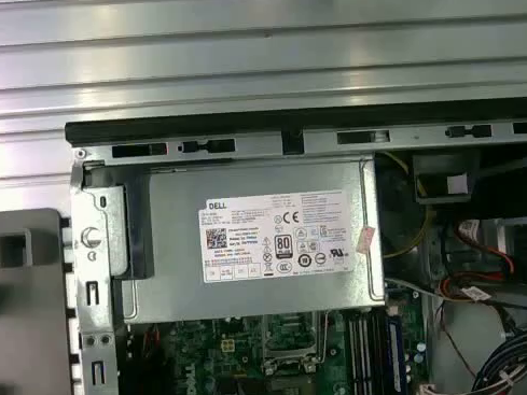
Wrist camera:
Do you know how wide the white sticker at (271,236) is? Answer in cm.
~4.2 cm.
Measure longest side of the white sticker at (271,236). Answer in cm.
~7.8 cm.
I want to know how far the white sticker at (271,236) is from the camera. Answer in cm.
~22.0 cm.
